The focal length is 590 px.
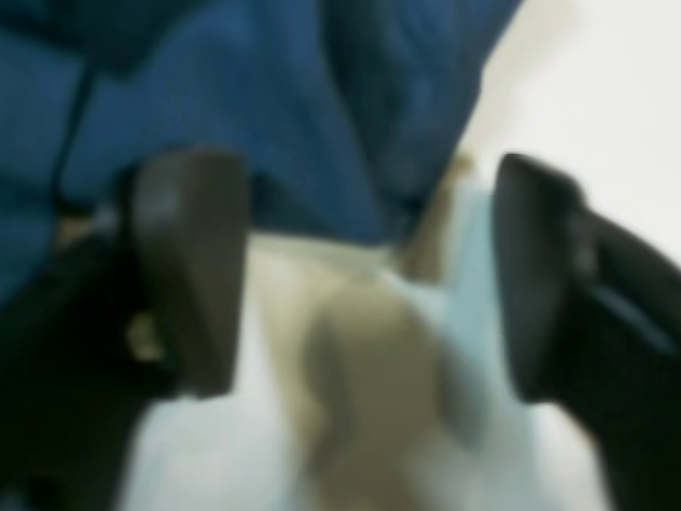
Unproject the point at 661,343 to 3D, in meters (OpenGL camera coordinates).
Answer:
(0.037, -0.010, -0.067)

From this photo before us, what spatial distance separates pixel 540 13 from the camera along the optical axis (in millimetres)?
111

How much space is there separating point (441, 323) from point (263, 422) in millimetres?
39

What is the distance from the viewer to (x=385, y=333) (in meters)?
0.114

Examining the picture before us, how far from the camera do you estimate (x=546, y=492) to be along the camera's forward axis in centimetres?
10.9

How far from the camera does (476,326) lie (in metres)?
0.112

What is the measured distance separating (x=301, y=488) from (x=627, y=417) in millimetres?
65

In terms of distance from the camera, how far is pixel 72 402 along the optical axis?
0.074m

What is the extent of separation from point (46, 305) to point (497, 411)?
3.09 inches

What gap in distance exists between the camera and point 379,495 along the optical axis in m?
0.113

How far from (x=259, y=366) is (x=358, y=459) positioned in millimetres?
26

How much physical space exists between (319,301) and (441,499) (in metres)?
0.044

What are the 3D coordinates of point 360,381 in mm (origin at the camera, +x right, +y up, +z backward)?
(4, -24, -114)

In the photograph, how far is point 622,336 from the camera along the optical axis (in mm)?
73

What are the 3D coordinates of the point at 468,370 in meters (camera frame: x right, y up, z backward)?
(0.024, -0.022, -0.112)

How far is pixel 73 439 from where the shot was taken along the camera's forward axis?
74 mm

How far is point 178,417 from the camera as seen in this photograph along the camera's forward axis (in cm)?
11.8
